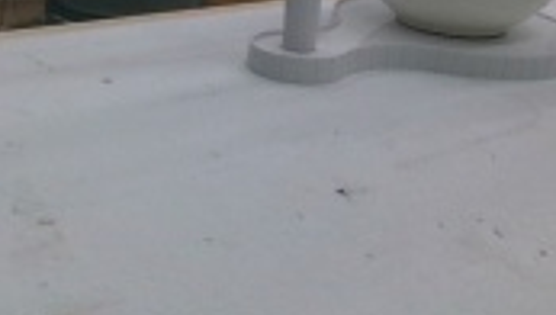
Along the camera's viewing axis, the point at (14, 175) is 270 millimetres out.
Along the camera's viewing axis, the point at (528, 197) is 298 millimetres out.
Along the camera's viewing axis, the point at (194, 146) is 310 millimetres out.
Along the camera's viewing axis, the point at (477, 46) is 447 millimetres out.
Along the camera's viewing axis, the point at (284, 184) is 286 millimetres out.
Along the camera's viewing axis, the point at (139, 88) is 368 millimetres out.
